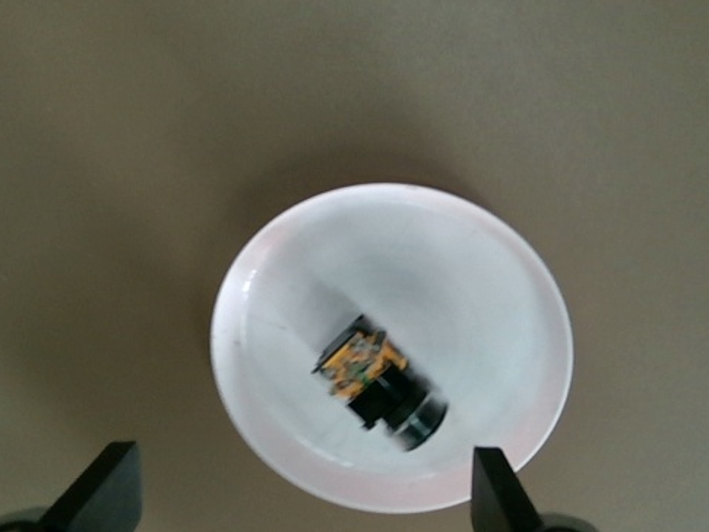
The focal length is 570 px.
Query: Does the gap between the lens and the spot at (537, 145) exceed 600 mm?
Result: no
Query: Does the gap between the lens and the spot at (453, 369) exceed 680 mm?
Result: no
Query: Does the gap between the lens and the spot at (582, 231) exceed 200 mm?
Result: yes
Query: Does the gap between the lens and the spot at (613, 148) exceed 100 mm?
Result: yes
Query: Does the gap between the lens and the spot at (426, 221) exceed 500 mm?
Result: no
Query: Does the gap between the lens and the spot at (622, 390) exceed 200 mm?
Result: yes
